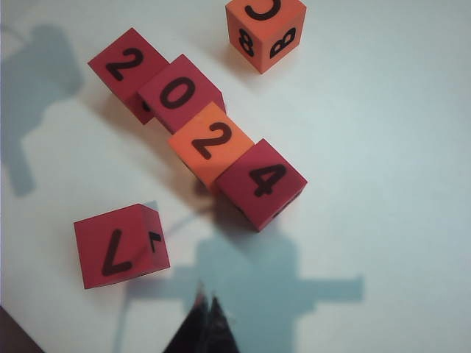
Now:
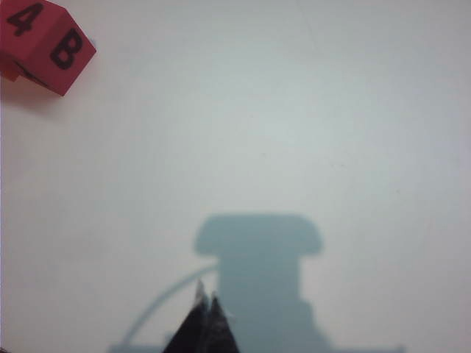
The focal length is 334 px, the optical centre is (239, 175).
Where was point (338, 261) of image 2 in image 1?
out of view
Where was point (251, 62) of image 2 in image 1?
[451, 268]
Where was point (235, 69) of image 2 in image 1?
[433, 269]
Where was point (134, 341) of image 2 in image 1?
out of view
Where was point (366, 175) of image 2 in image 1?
out of view
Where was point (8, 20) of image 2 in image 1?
[249, 172]
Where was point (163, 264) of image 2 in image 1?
out of view
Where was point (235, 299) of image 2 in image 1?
out of view
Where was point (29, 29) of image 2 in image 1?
[269, 192]
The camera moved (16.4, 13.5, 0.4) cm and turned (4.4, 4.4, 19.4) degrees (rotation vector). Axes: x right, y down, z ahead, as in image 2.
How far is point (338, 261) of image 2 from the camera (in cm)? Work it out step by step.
Match in image 1: out of view, so can't triangulate
Depth by eye: about 23.2 cm
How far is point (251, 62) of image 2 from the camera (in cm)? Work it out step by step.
Match in image 1: (451, 268)
Lens distortion: small
Corrected for the turn = (451, 268) rotated by (-4.4, -4.4, -19.4) degrees = (442, 221)
Parallax in x = 442 - 251 = 191 px
Pixels from centre = 442 - 239 = 203 px
Depth = (focal length * move right - pixels from centre * move ahead) / parallax = (334 * 16.4 - 203 * 0.4) / 191 = (5477.6 - 81.2) / 191 = 5396.4 / 191 = 28.3 cm
